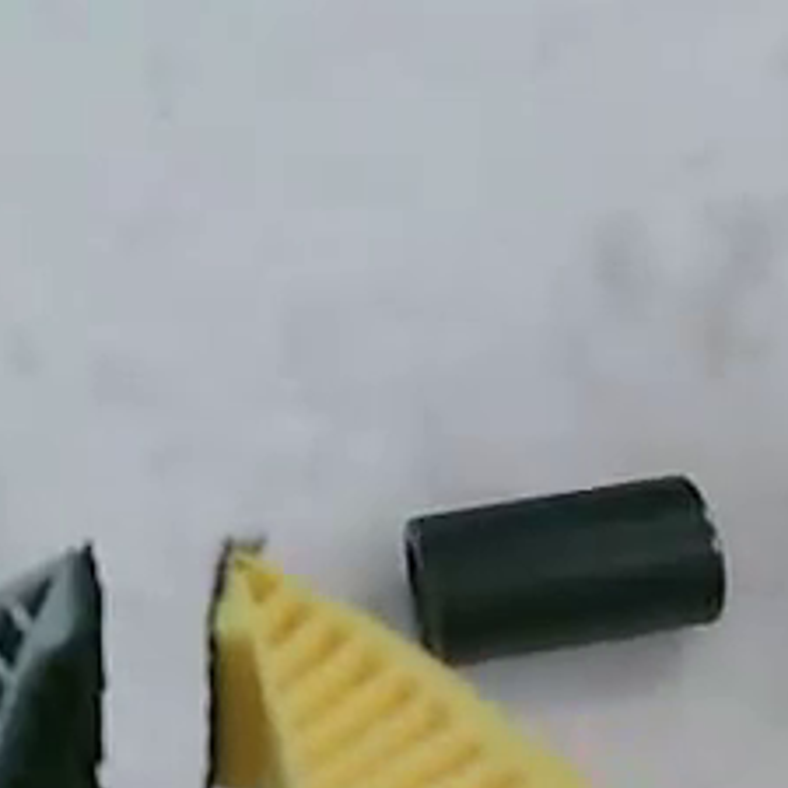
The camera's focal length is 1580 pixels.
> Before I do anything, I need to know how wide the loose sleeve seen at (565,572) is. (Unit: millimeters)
17
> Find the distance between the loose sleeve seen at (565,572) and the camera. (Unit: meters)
0.174
